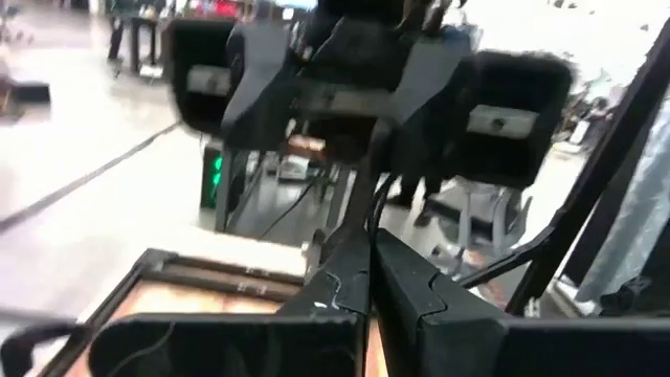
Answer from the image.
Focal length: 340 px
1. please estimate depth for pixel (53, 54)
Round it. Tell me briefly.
Depth: 5.3 metres.
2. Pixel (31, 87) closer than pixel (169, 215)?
No.
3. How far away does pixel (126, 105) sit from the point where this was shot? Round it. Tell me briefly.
Roughly 4.3 metres from the viewpoint.
